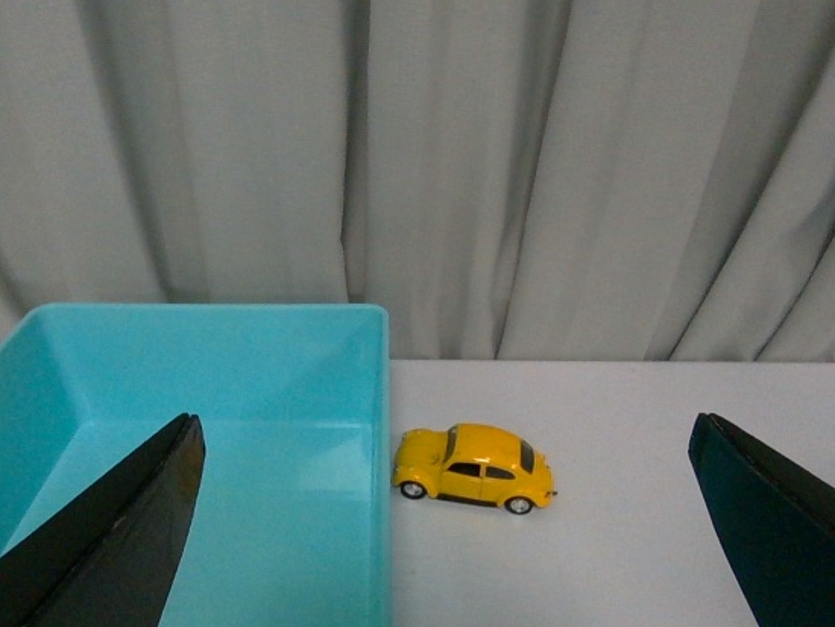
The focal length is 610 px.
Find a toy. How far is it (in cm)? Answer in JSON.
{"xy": [469, 463], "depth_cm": 38.6}
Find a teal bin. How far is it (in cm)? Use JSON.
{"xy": [325, 562], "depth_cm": 36.3}
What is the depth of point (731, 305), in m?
0.49
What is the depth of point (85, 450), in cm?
43.6
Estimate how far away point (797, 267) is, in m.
0.47
